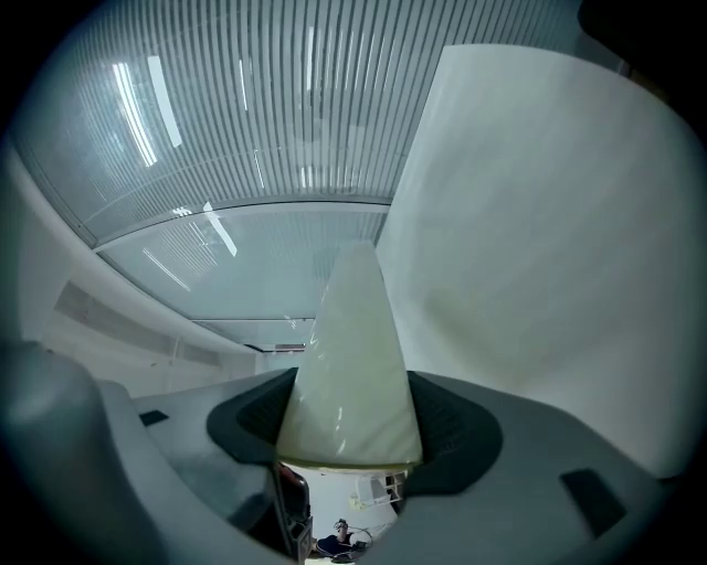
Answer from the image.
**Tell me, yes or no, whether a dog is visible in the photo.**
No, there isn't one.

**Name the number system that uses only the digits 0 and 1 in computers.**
Binary

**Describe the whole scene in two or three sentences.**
A fisheye view shows a pale, tapered object in the middle, between two dark pads on a grey gripper. A large, smooth white surface fills the right side, and glass panels with bright light reflections and a ribbed surface are at the upper left. Near the bottom, a person and some equipment appear in a small gap.

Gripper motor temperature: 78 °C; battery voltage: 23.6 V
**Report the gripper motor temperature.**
78 °C

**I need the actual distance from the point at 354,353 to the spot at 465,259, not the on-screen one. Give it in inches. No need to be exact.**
8

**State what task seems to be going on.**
A gripper seems to be holding or handling a pale, tapered object indoors.

